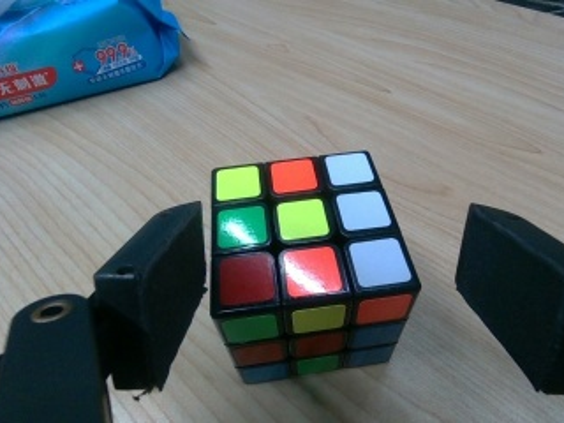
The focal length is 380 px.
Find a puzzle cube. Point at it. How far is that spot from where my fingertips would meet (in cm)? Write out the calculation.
Where the fingertips would meet: pixel (324, 233), depth ≈ 11.2 cm
Puzzle cube: pixel (316, 286), depth ≈ 8.7 cm
Forward = object depth - fingertip depth = 8.7 - 11.2 = -2.5 cm
Right of the fingertips ≈ -0.4 cm
Down from the fingertips ≈ 1.1 cm
Distance = √(forward² + right² + down²) = √((-2.5)² + (-0.4)² + 1.1²) = 2.8 cm
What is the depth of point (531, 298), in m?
0.073
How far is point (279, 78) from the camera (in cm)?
27.3
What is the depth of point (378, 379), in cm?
13.8
